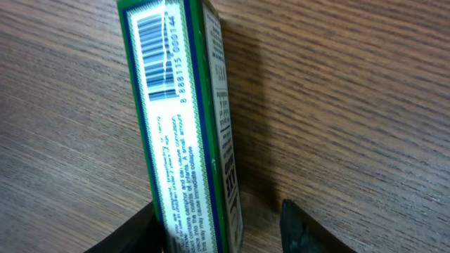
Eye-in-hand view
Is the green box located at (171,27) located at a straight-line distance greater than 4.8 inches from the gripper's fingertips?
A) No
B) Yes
A)

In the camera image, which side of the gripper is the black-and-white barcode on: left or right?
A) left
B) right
A)

